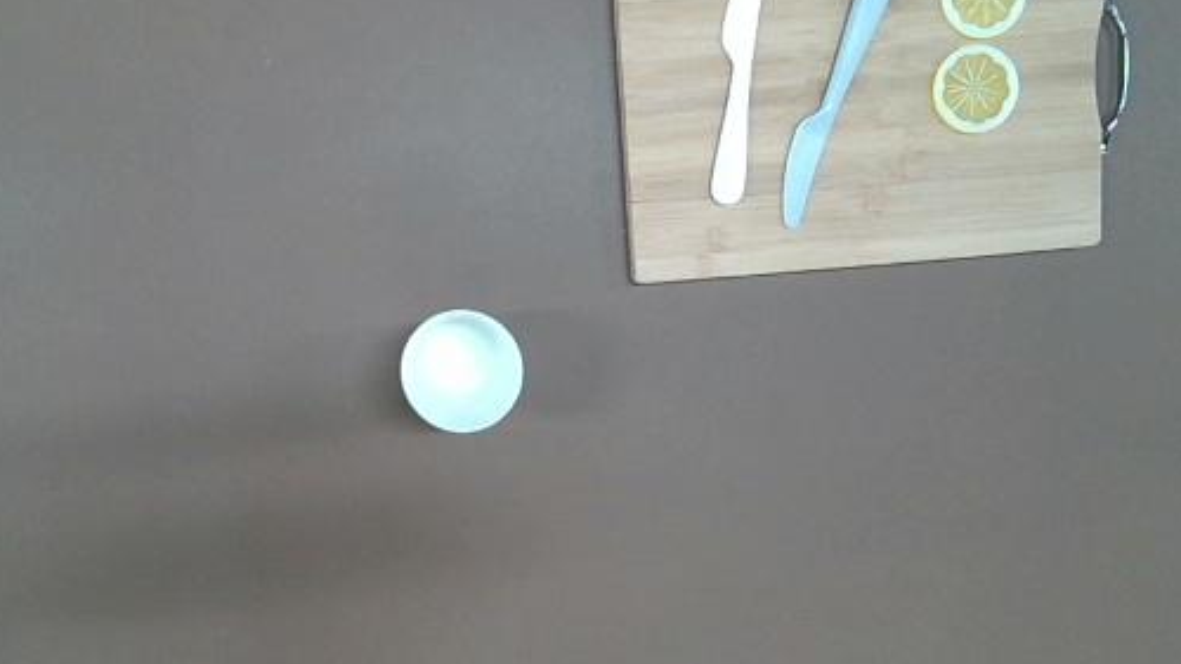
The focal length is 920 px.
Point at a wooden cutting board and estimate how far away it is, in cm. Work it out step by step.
Position in the image: (908, 190)
Edges: (621, 103), (1095, 68)
Span in the image = √((1095 - 621)² + (103 - 68)²) = 475 px
True span ≈ 32.8 cm
Distance = focal length · true span / span in the image = 920 · 32.8 / 475 = 63.5 cm
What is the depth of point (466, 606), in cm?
67.5
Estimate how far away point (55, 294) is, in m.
0.64
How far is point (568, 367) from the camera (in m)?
0.65
